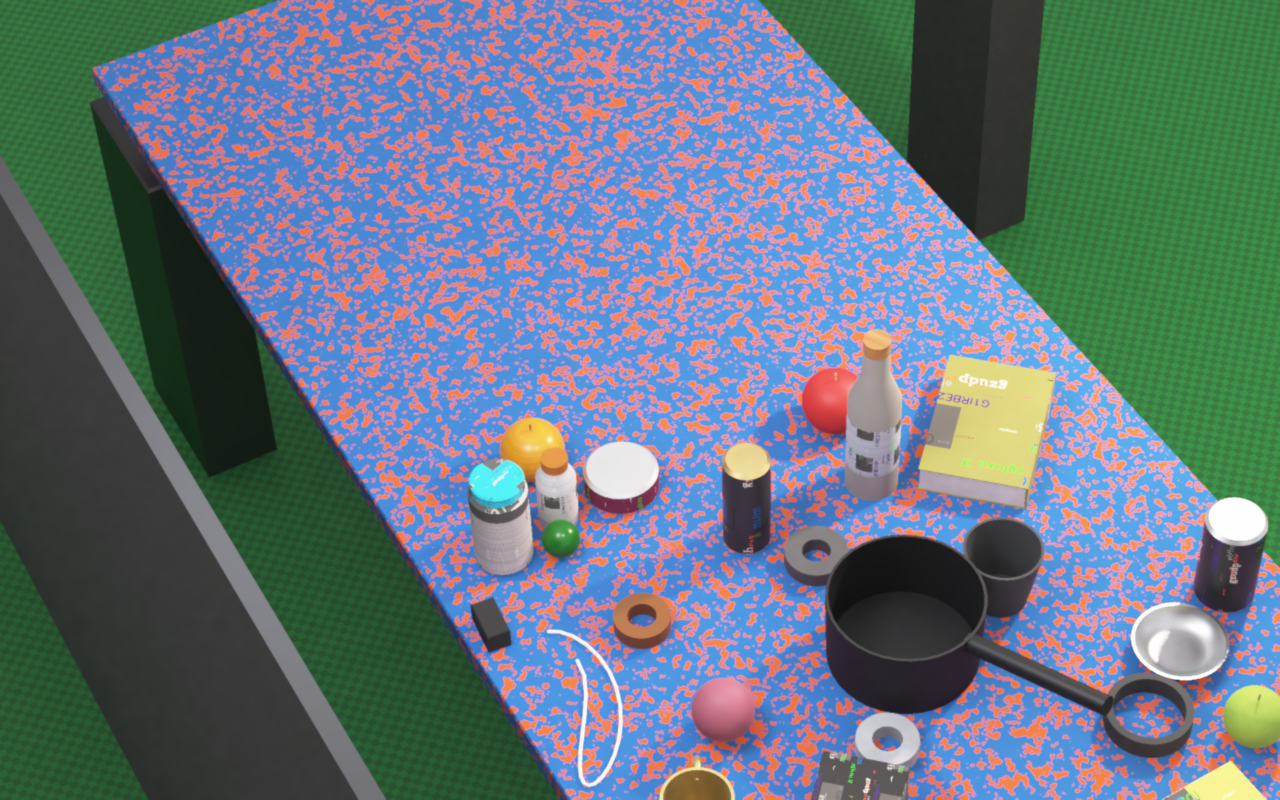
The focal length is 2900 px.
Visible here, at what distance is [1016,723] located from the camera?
3.048 meters

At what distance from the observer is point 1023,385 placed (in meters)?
3.324

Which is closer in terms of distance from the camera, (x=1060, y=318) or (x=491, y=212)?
(x=491, y=212)

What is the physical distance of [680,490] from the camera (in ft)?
10.761

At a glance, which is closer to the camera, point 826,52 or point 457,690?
point 457,690

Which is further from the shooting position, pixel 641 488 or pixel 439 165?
pixel 439 165

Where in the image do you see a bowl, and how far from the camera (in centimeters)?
(1180, 641), 310.9 centimeters

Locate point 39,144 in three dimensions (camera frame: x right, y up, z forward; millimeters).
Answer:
(-979, 417, 4737)

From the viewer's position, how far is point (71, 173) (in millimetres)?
4688

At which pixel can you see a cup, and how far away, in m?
(1005, 562), 3.168 m

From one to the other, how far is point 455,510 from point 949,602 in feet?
1.853

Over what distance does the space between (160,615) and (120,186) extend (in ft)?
3.494

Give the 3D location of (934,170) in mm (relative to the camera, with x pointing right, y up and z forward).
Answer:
(460, 359, 4542)

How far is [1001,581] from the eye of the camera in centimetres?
307.8

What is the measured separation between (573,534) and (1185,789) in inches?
28.64

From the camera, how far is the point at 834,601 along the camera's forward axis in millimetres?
3107

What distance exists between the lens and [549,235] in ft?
11.694

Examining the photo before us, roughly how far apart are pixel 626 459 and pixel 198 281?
93.8 centimetres

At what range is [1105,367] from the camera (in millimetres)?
4330
